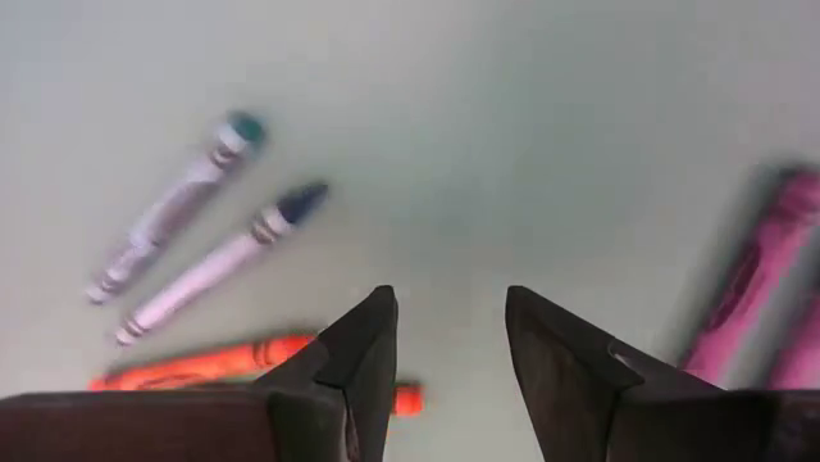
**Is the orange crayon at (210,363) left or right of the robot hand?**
left

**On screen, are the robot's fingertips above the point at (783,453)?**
yes

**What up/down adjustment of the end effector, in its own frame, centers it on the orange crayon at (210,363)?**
down by 1.1 inches

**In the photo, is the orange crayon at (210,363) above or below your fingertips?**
below

